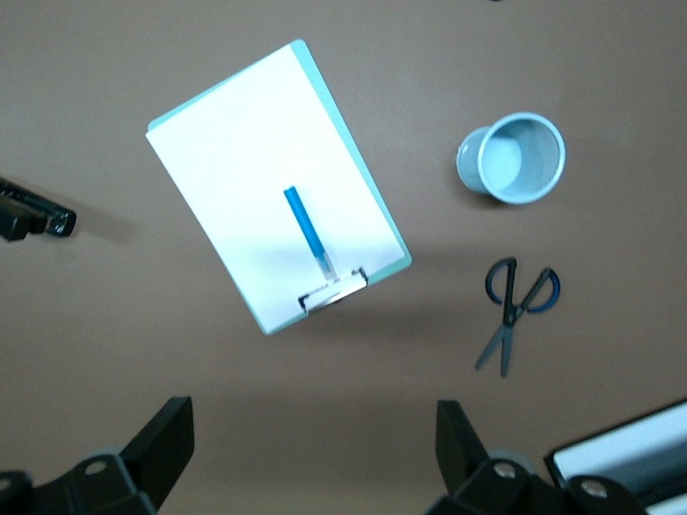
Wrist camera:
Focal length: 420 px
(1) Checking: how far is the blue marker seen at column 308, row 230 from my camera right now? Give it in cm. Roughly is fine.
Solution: 52 centimetres
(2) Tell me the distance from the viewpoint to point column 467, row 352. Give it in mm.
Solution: 563 millimetres
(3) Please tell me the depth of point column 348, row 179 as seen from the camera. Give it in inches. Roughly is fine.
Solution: 21 inches
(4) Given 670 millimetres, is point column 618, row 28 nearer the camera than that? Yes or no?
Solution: yes
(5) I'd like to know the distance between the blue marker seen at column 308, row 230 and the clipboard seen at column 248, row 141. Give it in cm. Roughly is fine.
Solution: 13 centimetres
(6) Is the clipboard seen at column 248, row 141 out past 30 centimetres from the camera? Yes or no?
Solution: yes
